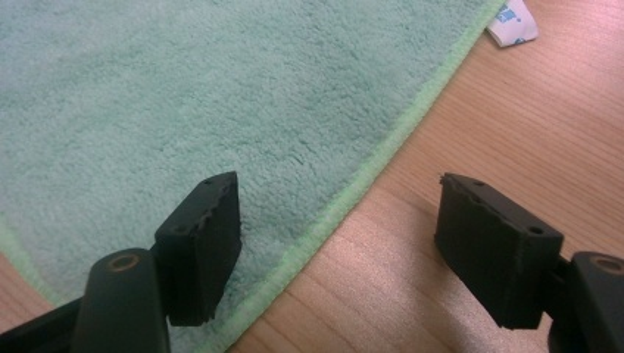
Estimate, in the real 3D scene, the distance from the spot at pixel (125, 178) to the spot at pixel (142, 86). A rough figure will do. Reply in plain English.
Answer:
Approximately 4 centimetres.
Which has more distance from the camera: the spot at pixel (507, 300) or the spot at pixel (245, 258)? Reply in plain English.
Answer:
The spot at pixel (245, 258) sits farther back.
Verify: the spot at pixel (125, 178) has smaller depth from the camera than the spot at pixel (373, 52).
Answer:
yep
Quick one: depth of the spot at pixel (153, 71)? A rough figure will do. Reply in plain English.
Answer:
Depth: 14 centimetres.
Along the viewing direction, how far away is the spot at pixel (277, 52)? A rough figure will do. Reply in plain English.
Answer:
Around 14 centimetres.
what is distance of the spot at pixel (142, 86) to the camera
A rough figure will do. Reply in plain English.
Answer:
Looks like 13 centimetres.
